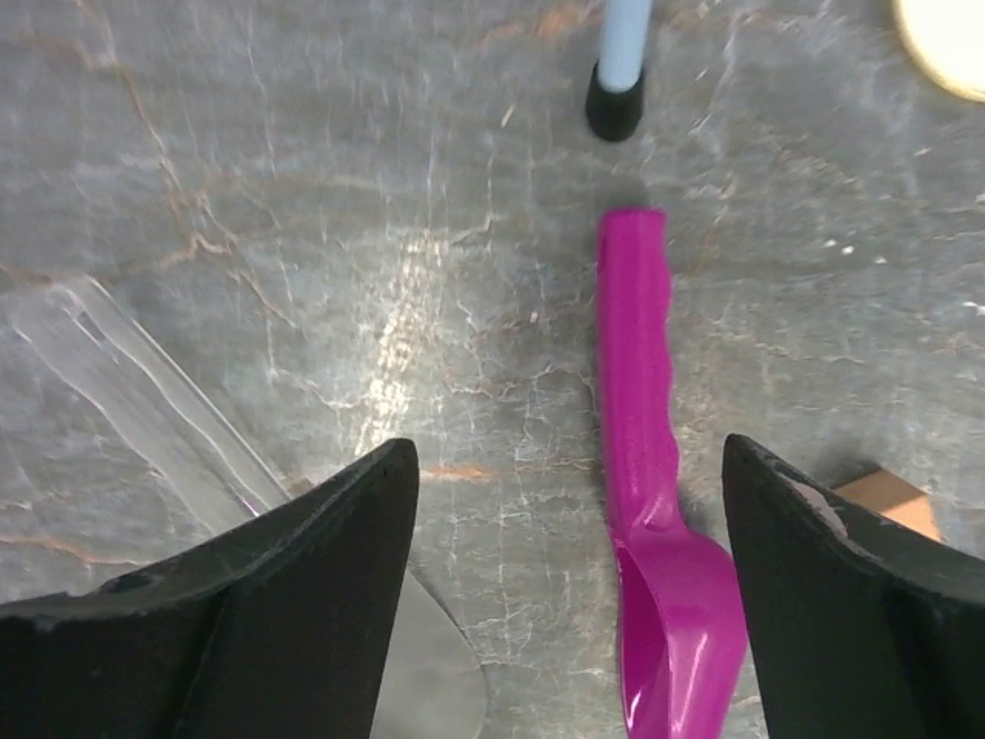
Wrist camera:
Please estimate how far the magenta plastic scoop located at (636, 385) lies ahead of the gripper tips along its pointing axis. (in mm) Something like 60mm.
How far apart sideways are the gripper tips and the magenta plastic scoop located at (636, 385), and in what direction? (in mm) 23mm right, approximately.
